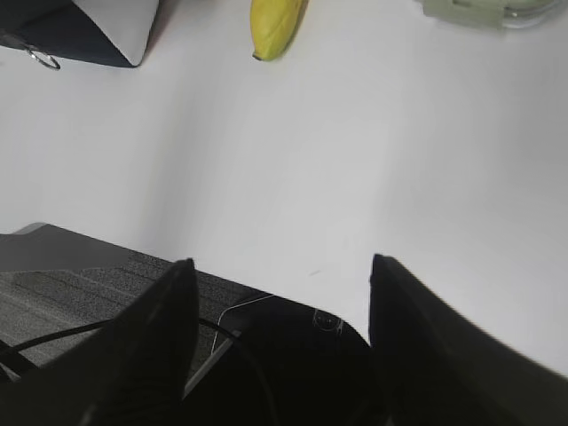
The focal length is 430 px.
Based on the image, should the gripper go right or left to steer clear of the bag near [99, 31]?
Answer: Right
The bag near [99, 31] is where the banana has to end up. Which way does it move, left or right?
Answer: Left
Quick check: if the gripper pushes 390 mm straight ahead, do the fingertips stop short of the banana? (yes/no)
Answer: No
